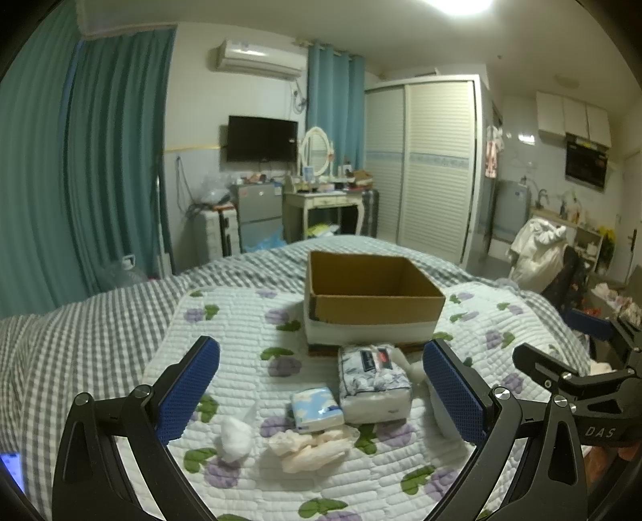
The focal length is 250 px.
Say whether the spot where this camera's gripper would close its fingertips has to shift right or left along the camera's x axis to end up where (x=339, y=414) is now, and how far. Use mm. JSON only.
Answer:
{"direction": "right", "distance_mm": 24}

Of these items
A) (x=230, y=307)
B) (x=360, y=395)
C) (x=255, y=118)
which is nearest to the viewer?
(x=360, y=395)

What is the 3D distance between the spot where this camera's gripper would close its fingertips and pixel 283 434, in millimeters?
175

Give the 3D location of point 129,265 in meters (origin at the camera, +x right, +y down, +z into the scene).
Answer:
(-1.218, -0.025, 1.265)

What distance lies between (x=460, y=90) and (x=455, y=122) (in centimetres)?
37.0

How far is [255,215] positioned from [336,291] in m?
1.554

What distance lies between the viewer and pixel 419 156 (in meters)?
2.243

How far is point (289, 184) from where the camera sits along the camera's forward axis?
224.8 centimetres

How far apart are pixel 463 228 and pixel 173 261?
2700mm

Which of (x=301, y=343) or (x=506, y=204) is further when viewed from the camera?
(x=506, y=204)

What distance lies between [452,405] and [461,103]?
2.643 m

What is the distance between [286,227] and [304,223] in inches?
10.00

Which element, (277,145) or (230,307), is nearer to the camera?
(230,307)

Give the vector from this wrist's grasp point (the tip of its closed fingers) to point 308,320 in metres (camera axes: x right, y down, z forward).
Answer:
(-0.013, 0.038, 0.222)

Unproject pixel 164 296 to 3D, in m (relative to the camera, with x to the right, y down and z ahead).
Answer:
(-0.332, 0.058, 0.459)

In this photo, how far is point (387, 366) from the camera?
276 millimetres

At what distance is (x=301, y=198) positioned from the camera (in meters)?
2.128

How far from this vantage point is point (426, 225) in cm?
240.8

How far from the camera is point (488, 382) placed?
0.969 feet

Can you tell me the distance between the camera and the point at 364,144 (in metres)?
2.750

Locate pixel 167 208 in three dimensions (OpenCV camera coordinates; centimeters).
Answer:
(-125.6, -50.9, 175.6)

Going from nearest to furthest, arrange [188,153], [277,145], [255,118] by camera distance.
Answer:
[188,153] → [255,118] → [277,145]

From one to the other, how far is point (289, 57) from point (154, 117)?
4.525 feet

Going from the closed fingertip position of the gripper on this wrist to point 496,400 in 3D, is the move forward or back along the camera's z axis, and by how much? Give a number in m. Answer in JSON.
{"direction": "back", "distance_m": 0.074}

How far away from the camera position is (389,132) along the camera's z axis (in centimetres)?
244.8

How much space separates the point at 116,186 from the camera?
141.8 centimetres
